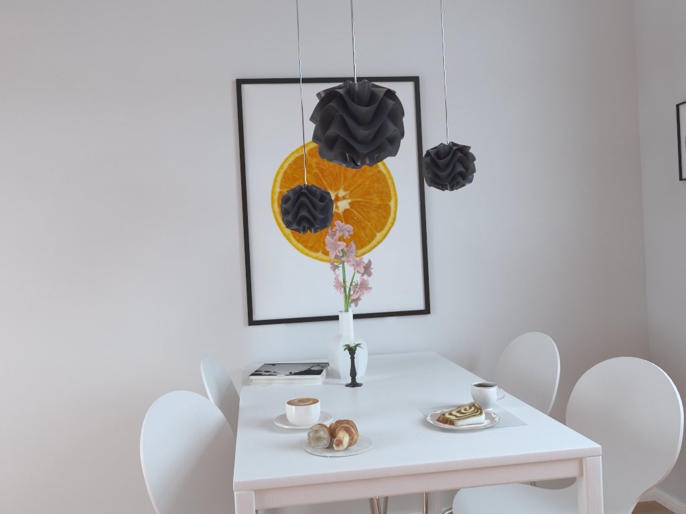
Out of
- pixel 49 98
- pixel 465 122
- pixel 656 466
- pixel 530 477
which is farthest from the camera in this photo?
pixel 465 122

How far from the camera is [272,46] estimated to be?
2.55 m

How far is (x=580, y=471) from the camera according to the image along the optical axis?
4.45 ft

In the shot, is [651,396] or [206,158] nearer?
[651,396]

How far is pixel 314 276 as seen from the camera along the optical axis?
101 inches

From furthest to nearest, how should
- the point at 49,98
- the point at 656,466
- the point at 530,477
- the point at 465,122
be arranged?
the point at 465,122, the point at 49,98, the point at 656,466, the point at 530,477

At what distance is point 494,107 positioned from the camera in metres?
2.68

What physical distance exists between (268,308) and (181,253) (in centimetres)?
44

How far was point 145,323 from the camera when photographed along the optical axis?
2.49 meters

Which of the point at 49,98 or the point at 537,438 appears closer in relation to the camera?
the point at 537,438

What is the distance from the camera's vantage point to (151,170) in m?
2.49

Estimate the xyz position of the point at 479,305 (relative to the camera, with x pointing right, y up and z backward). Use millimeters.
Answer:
(696, -248, -2671)

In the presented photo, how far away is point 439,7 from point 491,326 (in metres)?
1.45

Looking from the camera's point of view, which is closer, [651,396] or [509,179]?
[651,396]

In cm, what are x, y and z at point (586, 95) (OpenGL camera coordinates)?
(120, 71, -273)

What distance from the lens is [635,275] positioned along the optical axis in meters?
2.76

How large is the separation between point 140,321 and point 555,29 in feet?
7.40

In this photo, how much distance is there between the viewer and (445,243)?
2.65 m

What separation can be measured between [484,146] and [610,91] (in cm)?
66

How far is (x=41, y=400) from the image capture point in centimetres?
244

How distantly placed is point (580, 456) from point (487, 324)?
1.34 m

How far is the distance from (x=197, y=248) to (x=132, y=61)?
829mm

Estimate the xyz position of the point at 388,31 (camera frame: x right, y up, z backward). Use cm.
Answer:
(28, 96, -262)
